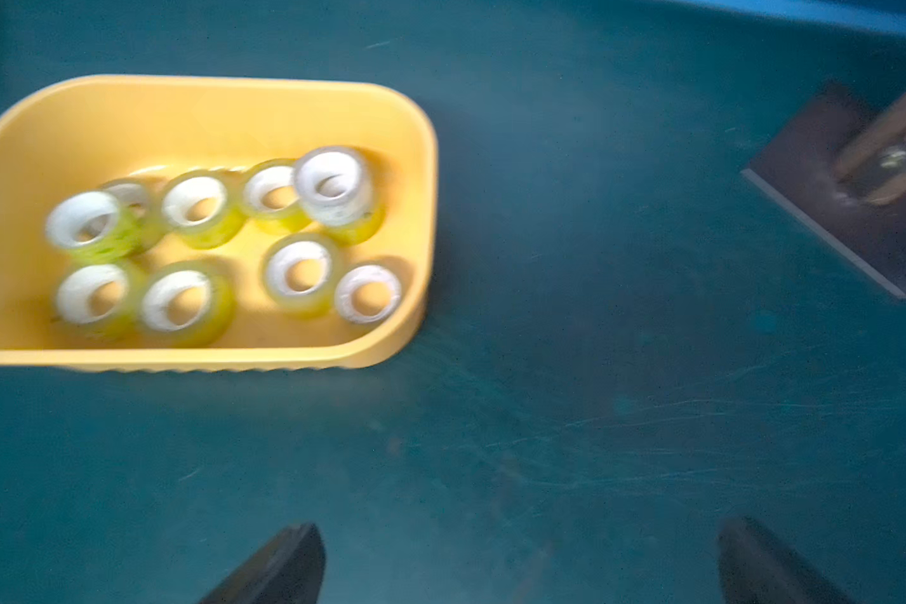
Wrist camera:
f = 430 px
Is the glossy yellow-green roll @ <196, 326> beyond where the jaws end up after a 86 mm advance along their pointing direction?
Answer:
yes
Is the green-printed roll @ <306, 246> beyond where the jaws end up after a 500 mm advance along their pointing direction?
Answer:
no
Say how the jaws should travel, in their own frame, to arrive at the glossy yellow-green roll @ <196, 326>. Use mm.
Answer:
It's 186 mm to the left, 28 mm down and 160 mm forward.
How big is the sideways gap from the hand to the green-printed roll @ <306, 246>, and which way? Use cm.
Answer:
Best guess: 13.5 cm to the left.
